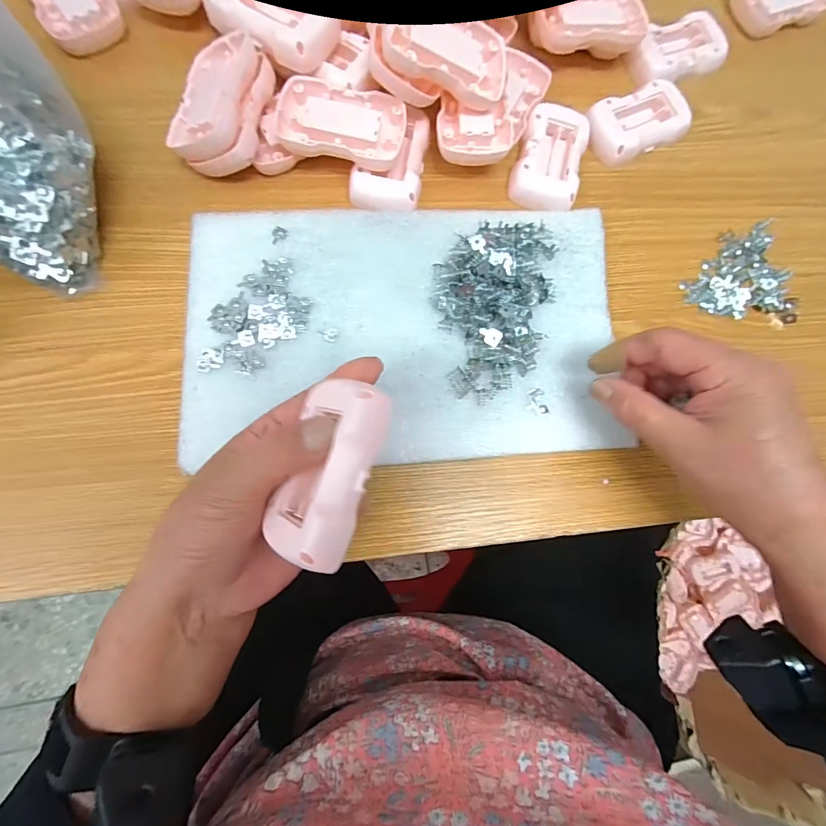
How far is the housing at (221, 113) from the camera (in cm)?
28.9
